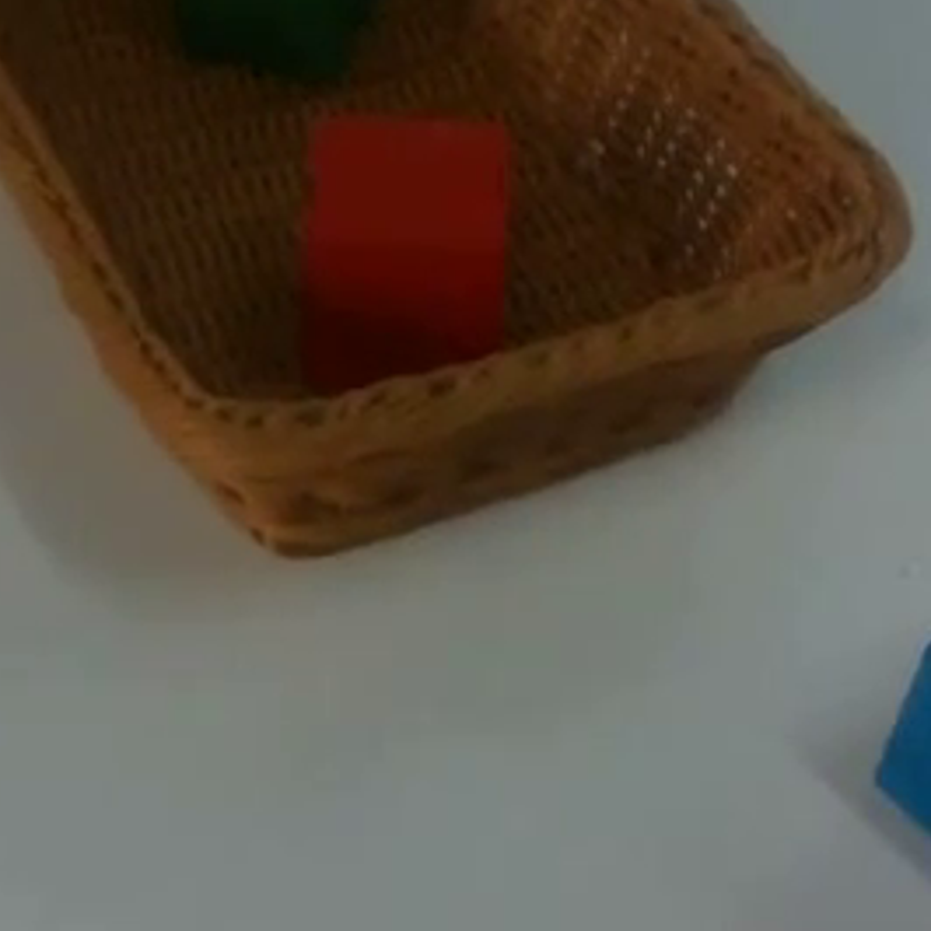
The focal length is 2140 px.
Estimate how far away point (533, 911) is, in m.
0.459
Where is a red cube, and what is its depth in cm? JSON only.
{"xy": [404, 239], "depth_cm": 50.4}
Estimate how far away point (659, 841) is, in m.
0.471
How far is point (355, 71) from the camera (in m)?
0.634
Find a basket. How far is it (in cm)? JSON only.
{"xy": [701, 215], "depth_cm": 56.3}
